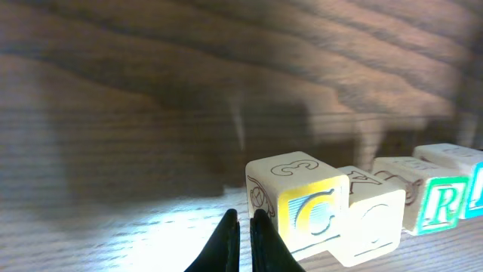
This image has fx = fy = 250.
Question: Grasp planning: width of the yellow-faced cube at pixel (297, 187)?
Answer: 3.9 centimeters

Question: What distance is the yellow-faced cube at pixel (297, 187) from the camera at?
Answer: 8.2 centimeters

